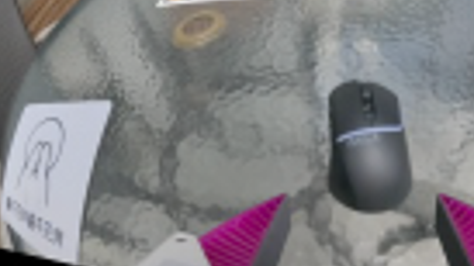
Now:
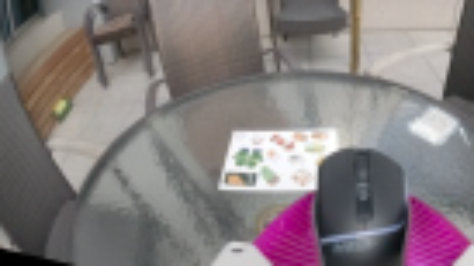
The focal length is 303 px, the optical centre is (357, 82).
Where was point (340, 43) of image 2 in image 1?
out of view
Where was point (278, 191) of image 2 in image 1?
[212, 1]
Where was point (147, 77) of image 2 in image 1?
out of view
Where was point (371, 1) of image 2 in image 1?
out of view
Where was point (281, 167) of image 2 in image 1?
out of view
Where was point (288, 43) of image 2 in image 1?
out of view
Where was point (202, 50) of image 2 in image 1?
out of view
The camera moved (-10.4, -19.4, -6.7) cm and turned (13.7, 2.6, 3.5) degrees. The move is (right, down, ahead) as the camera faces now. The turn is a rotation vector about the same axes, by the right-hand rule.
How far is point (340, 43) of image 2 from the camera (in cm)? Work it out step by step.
In image 1: out of view, so can't triangulate
Depth ≈ 266.0 cm
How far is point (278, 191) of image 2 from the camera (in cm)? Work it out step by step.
In image 1: (212, 1)
Lens distortion: too large to triangulate
Depth ≈ 47.7 cm
